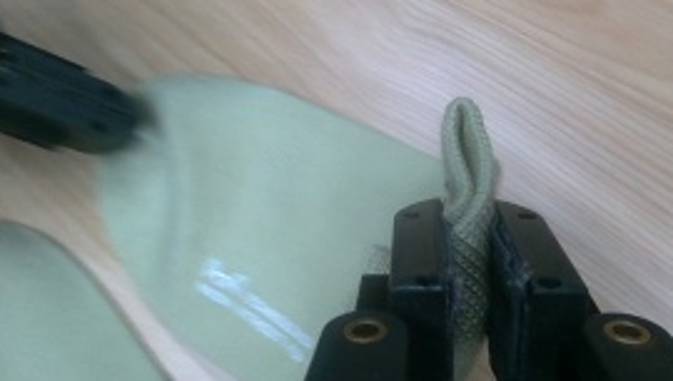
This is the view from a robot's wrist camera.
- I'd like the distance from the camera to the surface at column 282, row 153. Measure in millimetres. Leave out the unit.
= 185
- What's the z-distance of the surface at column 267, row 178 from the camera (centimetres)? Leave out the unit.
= 18.3
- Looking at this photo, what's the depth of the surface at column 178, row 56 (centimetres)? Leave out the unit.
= 21.0
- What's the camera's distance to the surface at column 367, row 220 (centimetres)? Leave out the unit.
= 16.9
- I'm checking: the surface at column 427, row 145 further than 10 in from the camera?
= No.
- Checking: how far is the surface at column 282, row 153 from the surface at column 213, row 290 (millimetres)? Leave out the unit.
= 50
